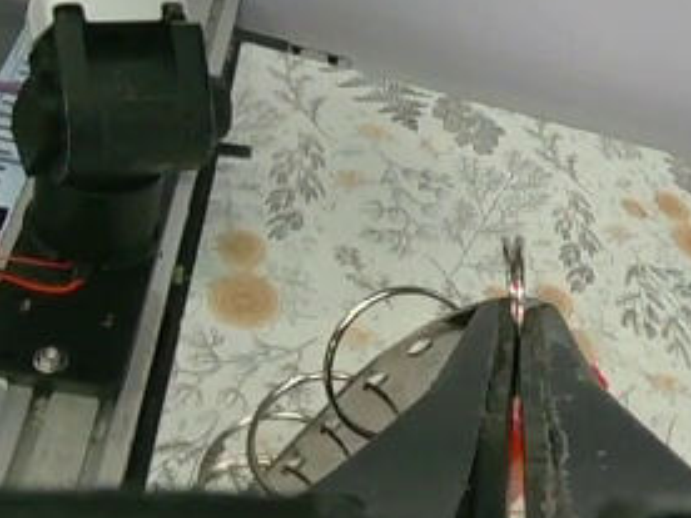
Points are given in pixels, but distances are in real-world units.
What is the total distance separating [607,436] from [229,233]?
20.68 inches

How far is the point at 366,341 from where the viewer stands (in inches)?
22.67

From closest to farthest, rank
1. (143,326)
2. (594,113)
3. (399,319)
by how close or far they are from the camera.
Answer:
(143,326)
(399,319)
(594,113)

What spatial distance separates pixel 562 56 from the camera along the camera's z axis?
818 millimetres

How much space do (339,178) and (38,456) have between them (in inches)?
10.54

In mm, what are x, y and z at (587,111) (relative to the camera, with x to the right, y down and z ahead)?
(217, -133, 857)

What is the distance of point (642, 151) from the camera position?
0.79m

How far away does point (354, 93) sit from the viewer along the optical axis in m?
0.74

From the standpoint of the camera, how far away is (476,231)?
2.176 ft

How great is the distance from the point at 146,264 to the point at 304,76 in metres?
0.23

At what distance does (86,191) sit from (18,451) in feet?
0.41

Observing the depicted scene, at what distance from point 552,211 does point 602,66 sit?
0.19 meters

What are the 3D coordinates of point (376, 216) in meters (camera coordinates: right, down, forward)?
(0.022, -0.028, 0.649)

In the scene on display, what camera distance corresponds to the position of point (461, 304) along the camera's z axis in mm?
614

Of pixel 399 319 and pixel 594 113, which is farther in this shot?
pixel 594 113

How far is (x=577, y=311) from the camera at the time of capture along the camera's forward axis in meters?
0.64

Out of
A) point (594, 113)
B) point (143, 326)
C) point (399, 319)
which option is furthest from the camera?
point (594, 113)

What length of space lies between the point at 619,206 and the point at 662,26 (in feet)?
0.59

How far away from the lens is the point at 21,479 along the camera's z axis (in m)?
0.47

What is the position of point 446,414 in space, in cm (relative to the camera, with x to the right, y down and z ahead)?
(1.0, 1.6, 9.9)

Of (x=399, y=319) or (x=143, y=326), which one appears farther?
(x=399, y=319)

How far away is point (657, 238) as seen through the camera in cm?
71.1
